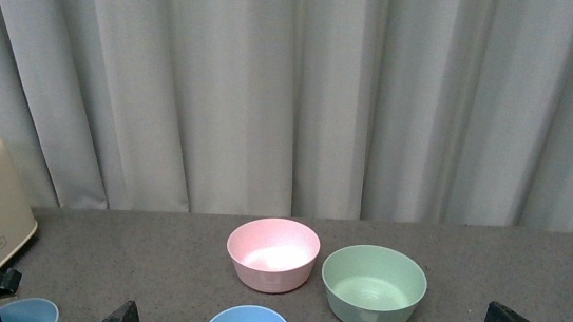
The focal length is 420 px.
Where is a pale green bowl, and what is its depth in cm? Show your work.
Position in the image: (375, 284)
Edges: (326, 288), (425, 288)
Apparent size = 425 - 326 = 99 px
True size ≈ 11.5 cm
Distance from the camera = focal length * true size / apparent size = 420 * 11.5 / 99 = 48.8 cm
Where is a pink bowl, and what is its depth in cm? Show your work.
Position in the image: (271, 250)
Edges: (230, 256), (316, 256)
Apparent size = 316 - 230 = 86 px
True size ≈ 11.4 cm
Distance from the camera = focal length * true size / apparent size = 420 * 11.4 / 86 = 55.7 cm
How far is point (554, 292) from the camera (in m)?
0.536
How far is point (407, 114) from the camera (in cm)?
63.0
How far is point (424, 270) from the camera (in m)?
0.574
